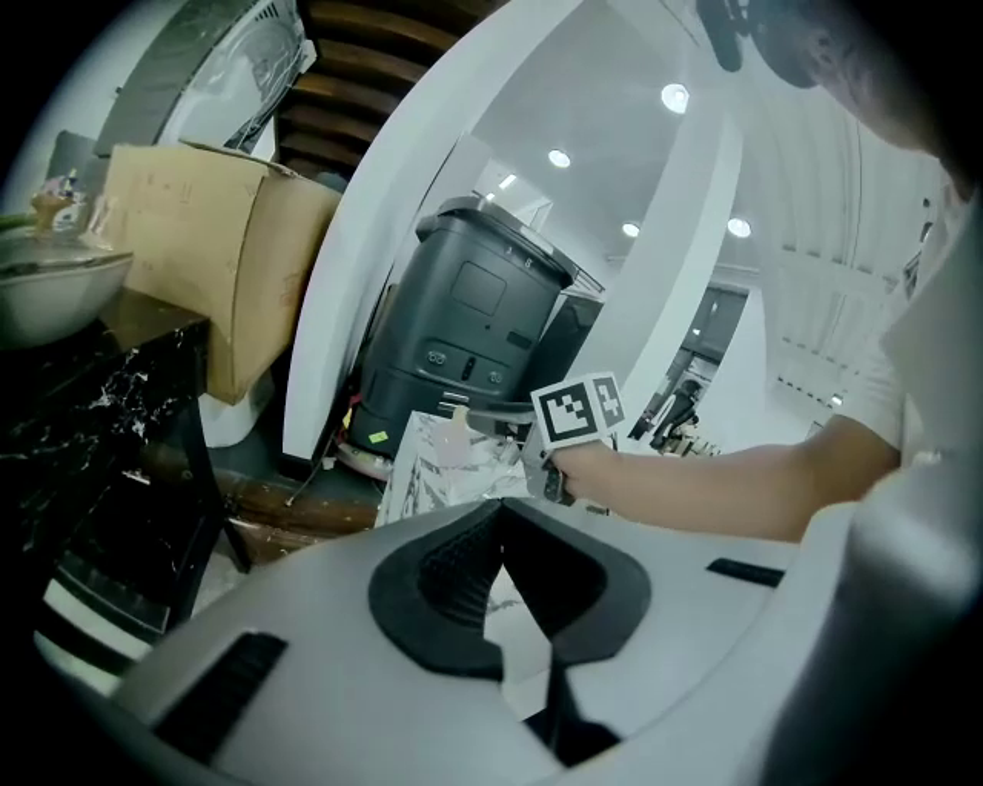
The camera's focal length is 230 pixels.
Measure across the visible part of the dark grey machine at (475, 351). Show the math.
Physical size ≈ 52.1 cm
Endpoints: (392, 307), (521, 375)
Size in the image = √((521 - 392)² + (375 - 307)²) = 146 px
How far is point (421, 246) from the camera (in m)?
0.64
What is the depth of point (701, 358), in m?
4.50
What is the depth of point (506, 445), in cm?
51.5
